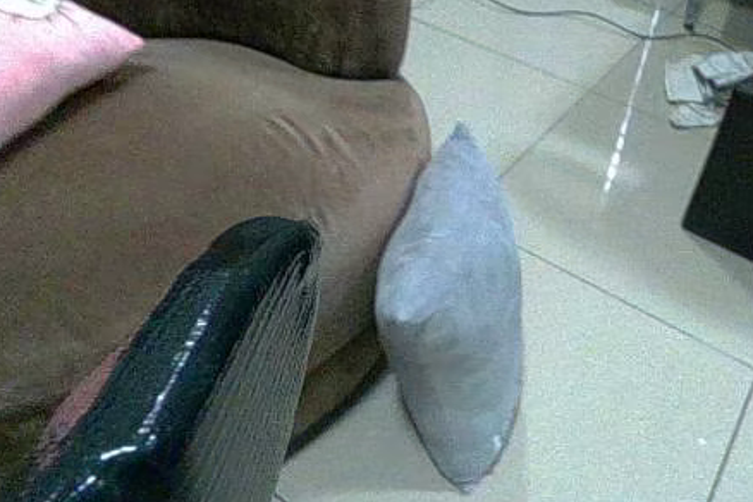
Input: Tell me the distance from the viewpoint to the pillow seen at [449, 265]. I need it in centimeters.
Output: 69.9
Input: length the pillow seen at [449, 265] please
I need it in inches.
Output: 16.5
